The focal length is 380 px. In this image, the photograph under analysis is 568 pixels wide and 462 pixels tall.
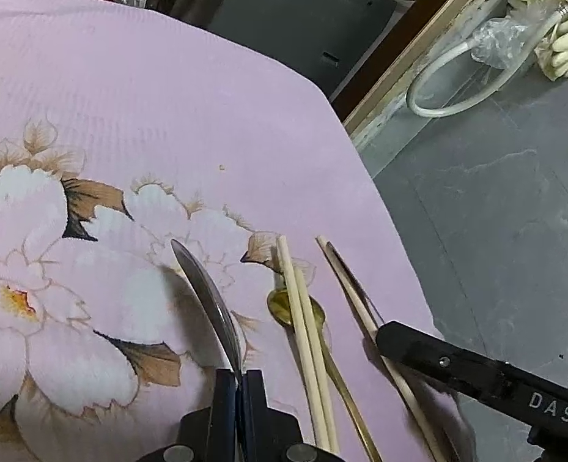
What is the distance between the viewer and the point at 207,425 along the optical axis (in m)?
0.083

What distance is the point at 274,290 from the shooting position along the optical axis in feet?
0.581

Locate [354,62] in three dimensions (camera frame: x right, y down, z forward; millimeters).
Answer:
(241, -552, 1127)

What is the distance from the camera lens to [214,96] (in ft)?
0.856

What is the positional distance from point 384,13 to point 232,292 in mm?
1155

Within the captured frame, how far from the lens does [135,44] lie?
24.9cm

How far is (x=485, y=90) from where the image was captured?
0.670 m

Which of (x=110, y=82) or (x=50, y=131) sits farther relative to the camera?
(x=110, y=82)

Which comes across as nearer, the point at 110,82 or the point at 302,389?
the point at 302,389

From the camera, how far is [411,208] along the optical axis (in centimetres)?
85.7

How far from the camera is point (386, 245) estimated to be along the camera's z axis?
27.3cm

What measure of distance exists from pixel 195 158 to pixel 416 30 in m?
0.762

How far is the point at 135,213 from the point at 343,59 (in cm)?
113.1

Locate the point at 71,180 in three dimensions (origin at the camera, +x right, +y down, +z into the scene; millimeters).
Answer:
(-89, -24, 142)

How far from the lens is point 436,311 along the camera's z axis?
2.434 feet

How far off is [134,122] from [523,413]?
0.228 metres

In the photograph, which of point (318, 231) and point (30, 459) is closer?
point (30, 459)
